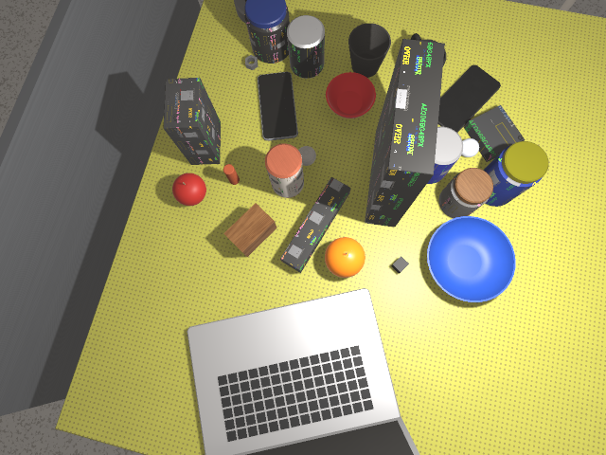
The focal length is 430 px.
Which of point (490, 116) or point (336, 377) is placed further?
point (490, 116)

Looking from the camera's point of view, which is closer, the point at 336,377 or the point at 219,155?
the point at 336,377

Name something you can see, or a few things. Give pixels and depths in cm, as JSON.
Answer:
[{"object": "phone", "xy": [466, 98], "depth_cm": 90.0}, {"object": "jar", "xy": [516, 172], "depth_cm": 71.8}, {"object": "bowl", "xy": [350, 95], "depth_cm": 91.6}, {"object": "can", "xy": [306, 45], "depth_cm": 82.7}]

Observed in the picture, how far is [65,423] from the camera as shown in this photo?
0.786 m

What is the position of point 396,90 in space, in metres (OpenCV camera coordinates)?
(0.130, -0.191, 0.602)

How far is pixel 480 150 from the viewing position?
87.3cm

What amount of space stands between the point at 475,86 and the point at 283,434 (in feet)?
2.570

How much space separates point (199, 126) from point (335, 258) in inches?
12.99

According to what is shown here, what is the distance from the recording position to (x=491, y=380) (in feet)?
2.551

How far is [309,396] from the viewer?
0.770 m

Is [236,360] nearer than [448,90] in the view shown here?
Yes

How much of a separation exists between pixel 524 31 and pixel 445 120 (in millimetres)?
285

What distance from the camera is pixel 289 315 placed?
2.642 ft

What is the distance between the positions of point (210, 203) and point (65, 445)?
1.027 m

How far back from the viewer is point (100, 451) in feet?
4.381

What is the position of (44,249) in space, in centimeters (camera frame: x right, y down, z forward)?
(-49.4, 4.2, 82.3)

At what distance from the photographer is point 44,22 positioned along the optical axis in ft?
5.616

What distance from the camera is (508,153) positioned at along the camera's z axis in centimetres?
72.6
